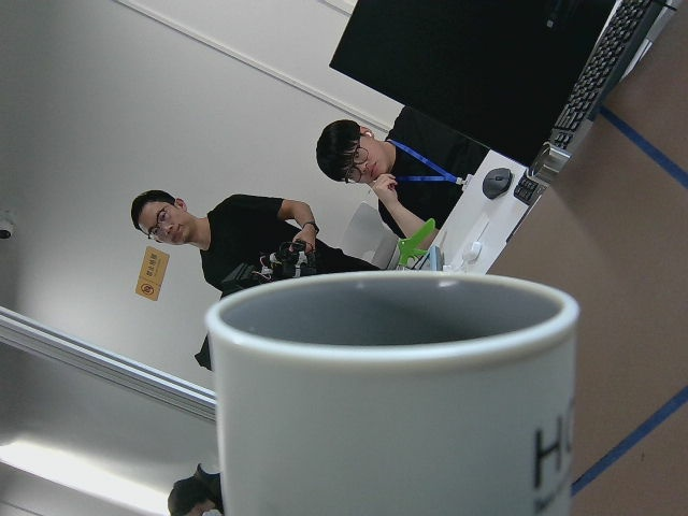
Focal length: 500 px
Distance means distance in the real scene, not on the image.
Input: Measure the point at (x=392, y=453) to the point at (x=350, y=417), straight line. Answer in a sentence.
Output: The distance of the point at (x=392, y=453) from the point at (x=350, y=417) is about 10 millimetres.
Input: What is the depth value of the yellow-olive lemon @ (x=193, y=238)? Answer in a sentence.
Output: I'd need a view that shows the yellow-olive lemon, and this one doesn't.
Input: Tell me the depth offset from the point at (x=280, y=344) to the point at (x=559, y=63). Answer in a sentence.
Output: Depth-wise, the point at (x=559, y=63) exceeds the point at (x=280, y=344) by 592 millimetres.
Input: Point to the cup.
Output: (x=399, y=418)
